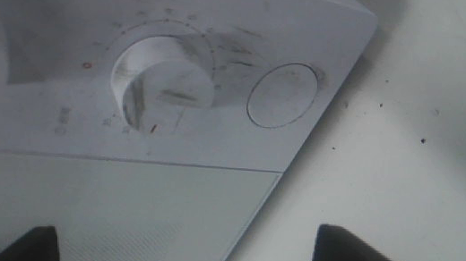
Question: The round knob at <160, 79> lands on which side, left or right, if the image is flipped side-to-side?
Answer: right

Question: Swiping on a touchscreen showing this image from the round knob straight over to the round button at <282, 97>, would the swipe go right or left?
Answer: right

